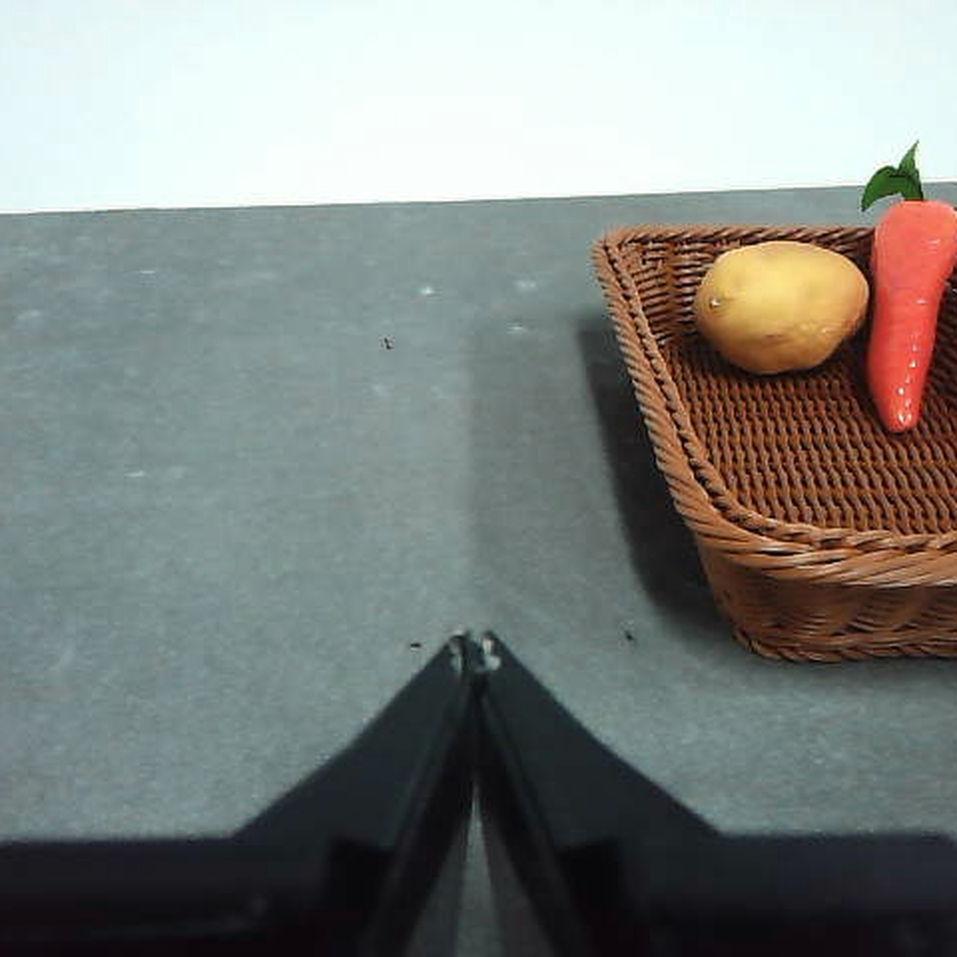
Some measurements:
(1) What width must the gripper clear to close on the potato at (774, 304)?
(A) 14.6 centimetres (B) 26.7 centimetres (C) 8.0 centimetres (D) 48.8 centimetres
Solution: (C) 8.0 centimetres
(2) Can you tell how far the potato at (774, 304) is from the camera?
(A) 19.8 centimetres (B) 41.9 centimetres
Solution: (B) 41.9 centimetres
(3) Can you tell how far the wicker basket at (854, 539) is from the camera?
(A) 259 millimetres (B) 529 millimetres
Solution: (A) 259 millimetres
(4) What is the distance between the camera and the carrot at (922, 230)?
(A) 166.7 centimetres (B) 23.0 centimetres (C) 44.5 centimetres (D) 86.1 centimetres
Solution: (C) 44.5 centimetres
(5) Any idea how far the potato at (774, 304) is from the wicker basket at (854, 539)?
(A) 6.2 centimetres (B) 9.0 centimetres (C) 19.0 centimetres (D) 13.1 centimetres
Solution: (C) 19.0 centimetres
